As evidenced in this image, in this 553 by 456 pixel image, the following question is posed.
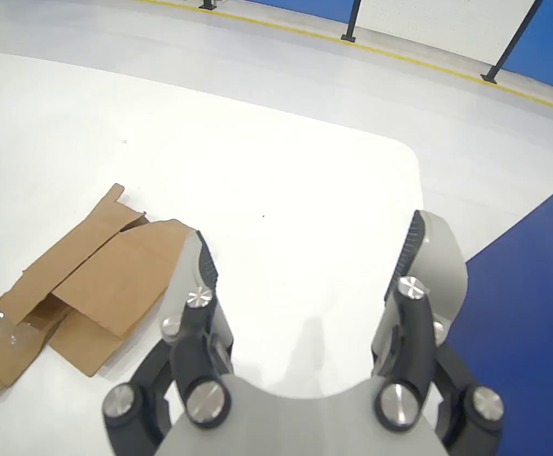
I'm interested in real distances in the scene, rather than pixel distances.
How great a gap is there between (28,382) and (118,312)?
0.307 feet

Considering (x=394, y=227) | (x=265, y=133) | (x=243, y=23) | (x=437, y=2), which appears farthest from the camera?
(x=243, y=23)

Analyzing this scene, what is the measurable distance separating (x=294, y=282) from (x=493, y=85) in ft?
10.952

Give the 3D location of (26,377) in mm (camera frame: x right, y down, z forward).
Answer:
(-214, 127, 222)

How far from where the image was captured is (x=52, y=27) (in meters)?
2.121

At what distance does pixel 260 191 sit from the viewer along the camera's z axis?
37.0cm

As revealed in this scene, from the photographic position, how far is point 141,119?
1.438ft

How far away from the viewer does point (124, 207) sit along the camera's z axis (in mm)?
309

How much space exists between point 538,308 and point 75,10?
3.729 m

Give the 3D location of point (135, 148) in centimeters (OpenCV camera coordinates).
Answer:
(-20.7, -12.0, 39.6)

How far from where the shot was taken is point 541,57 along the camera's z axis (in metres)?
2.053

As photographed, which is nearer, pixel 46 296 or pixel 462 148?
pixel 46 296

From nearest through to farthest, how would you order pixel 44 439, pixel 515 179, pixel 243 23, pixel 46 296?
pixel 44 439
pixel 46 296
pixel 515 179
pixel 243 23

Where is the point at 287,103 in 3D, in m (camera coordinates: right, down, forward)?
(0.089, -0.845, 1.729)

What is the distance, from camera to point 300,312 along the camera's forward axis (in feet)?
0.910

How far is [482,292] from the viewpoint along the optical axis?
31.6 centimetres

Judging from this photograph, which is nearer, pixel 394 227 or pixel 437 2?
pixel 394 227

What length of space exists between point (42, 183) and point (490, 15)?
3.260m

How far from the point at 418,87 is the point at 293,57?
3.597 feet

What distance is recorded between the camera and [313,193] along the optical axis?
1.244 ft

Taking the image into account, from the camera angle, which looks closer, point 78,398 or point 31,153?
point 78,398

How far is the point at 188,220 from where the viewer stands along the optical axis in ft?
1.084

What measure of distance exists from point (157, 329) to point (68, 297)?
82mm
